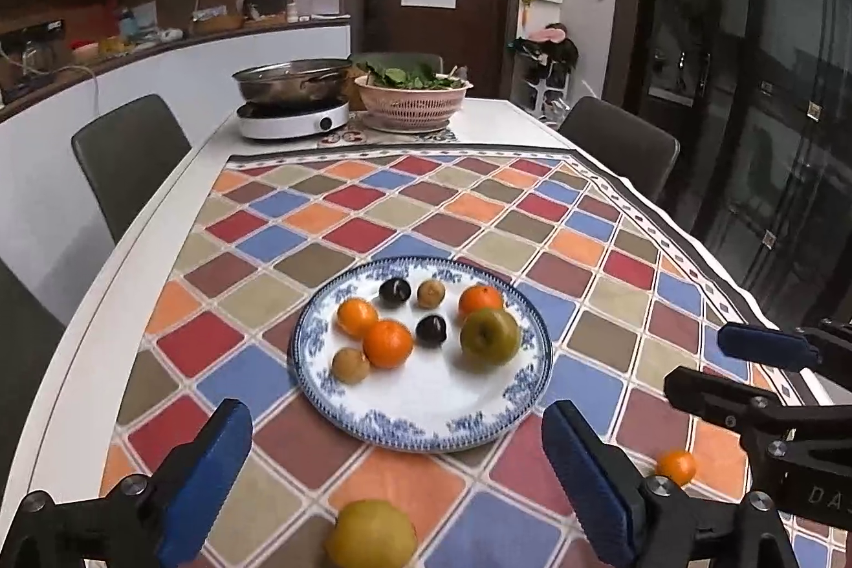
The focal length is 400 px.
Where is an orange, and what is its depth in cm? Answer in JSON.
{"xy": [388, 339], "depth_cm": 30.1}
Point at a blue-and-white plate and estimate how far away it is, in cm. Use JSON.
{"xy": [431, 404], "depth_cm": 29.0}
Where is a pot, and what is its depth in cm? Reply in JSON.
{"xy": [309, 82], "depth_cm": 66.9}
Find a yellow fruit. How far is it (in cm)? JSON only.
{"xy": [370, 544], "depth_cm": 17.5}
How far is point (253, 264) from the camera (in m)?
0.43
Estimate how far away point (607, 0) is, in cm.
136.4
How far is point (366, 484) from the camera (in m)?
0.24
